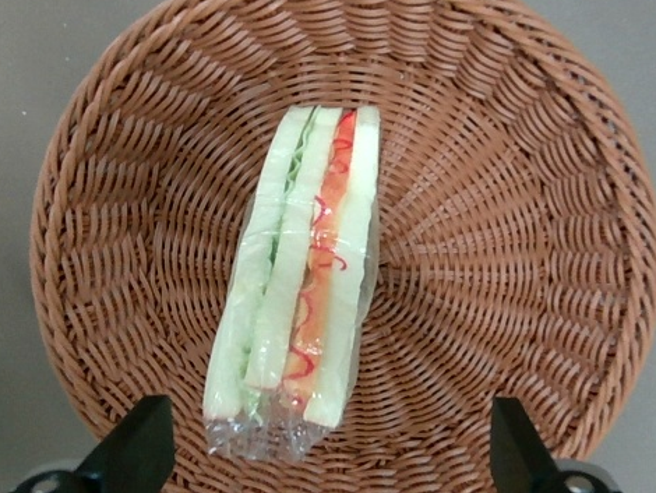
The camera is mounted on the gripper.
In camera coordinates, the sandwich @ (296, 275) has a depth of 20.9 cm.
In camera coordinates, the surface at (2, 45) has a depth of 30.1 cm.
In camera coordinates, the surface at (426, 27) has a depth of 24.2 cm.
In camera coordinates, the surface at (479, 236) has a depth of 27.8 cm.
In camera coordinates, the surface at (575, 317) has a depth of 26.8 cm.
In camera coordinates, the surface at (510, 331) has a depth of 28.9 cm.
